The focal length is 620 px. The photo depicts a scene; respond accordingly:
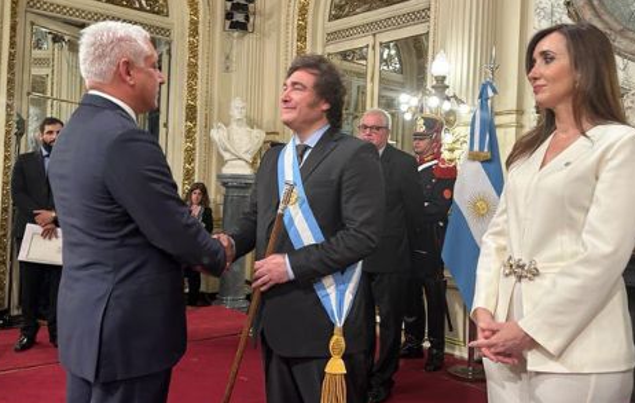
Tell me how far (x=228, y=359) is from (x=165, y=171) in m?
2.82

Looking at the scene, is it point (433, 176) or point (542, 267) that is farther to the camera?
point (433, 176)

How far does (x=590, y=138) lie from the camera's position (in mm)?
1270

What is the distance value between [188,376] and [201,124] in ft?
11.4

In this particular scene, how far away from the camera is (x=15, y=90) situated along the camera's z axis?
553cm

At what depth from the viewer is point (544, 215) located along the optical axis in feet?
4.20

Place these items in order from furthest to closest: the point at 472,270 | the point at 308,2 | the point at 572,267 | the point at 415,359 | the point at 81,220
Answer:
1. the point at 308,2
2. the point at 415,359
3. the point at 472,270
4. the point at 81,220
5. the point at 572,267

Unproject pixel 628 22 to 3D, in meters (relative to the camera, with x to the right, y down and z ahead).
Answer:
(1.87, -1.07, 3.62)

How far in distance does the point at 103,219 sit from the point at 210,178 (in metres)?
5.28

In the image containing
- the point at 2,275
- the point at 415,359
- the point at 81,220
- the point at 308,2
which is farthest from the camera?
the point at 308,2

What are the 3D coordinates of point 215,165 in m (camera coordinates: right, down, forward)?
(-1.11, -0.39, 6.67)

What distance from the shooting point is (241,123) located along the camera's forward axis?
6069 mm

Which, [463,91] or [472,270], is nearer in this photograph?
[472,270]

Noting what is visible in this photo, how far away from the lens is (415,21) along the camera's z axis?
556 centimetres

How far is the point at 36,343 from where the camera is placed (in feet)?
14.3

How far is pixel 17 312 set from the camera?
5429 millimetres

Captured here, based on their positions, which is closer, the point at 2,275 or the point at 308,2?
the point at 2,275

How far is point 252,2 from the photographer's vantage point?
6.53 m

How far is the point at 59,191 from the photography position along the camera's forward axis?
1532 millimetres

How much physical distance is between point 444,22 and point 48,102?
3.74 m

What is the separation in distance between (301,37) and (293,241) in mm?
5080

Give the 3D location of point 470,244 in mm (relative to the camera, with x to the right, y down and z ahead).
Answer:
(886, 246, 3546)

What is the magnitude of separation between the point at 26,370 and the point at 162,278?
2696 mm
